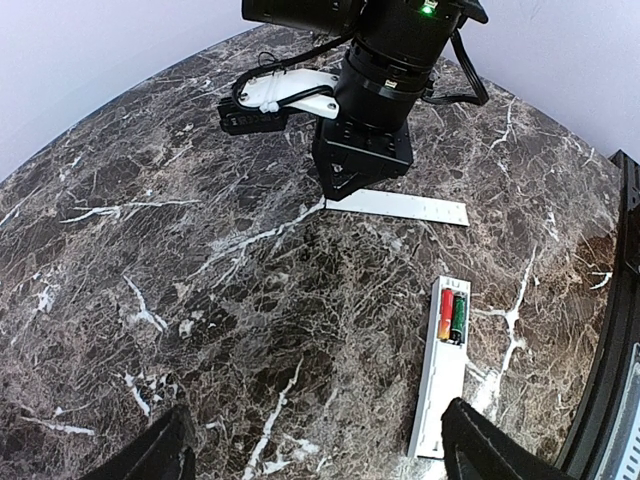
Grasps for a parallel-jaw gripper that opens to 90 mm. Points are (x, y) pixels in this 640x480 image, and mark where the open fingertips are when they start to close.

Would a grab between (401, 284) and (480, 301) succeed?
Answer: No

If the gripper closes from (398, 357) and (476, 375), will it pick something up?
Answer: Yes

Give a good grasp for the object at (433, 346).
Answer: [[409, 361], [466, 372]]

